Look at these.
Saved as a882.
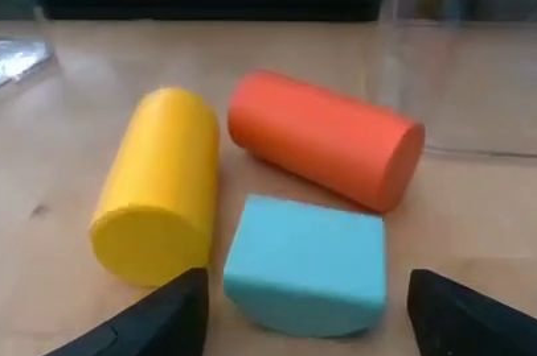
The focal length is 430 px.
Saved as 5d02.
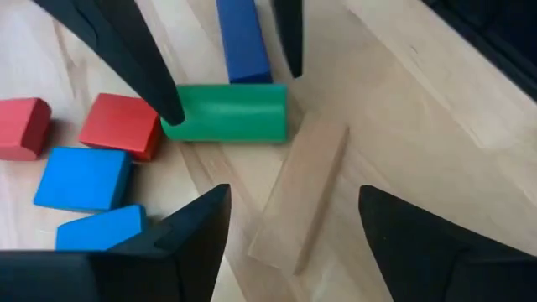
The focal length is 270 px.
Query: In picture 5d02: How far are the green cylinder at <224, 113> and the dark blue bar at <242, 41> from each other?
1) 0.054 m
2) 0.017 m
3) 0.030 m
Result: 1) 0.054 m
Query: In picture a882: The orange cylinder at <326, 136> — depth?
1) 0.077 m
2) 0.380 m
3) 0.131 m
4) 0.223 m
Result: 3) 0.131 m
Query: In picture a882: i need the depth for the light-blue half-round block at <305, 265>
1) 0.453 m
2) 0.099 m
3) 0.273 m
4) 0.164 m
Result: 2) 0.099 m
